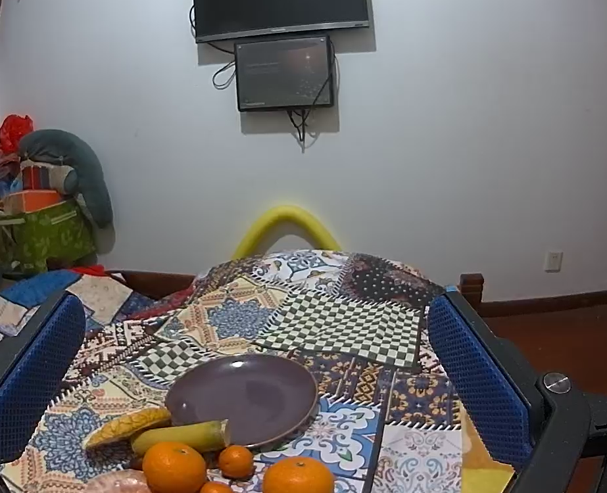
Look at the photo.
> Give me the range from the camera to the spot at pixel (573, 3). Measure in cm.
126 cm, roughly.
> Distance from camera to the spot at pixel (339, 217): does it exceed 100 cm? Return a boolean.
True
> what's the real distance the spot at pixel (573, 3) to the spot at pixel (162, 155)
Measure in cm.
Best guess: 202 cm.
